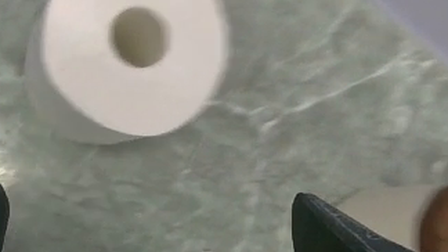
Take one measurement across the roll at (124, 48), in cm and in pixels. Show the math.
Physical span ≈ 10.6 cm
Edge pixels: (46, 9), (213, 92)
Span in pixels = √((213 − 46)² + (92 − 9)²) = 186 px
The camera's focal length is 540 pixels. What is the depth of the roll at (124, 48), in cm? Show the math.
Distance = focal length × physical span ÷ span in pixels = 540 × 10.6 ÷ 186 = 30.8 cm
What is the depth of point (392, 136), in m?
0.49
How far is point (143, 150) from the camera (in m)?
0.41
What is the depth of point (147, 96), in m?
0.31
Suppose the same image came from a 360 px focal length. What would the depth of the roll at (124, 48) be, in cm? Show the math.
Distance = focal length × physical span ÷ span in pixels = 360 × 10.6 ÷ 186 = 20.5 cm
